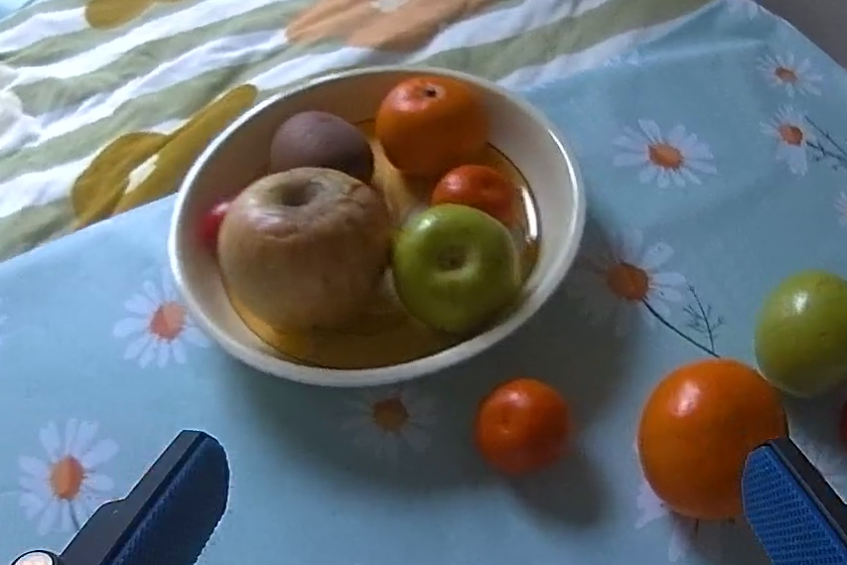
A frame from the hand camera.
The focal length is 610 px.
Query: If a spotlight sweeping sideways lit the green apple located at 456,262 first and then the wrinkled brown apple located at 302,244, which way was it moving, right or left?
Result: Left
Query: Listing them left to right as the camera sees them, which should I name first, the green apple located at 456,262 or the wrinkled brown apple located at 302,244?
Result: The wrinkled brown apple
